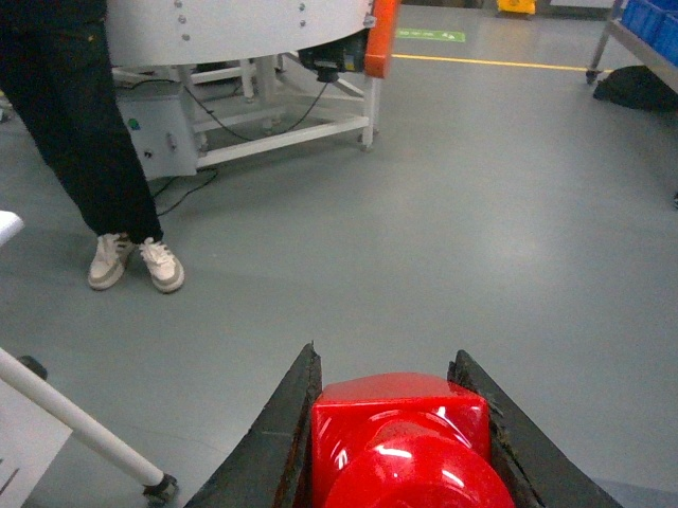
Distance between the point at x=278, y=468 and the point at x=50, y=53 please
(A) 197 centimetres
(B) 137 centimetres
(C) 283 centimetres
B
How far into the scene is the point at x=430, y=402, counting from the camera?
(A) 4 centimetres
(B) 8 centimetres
B
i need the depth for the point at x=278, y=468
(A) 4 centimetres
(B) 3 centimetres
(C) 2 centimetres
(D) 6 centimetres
D
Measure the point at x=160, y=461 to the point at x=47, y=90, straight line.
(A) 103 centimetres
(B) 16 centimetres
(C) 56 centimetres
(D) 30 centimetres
A
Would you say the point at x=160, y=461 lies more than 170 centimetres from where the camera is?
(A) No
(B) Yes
A
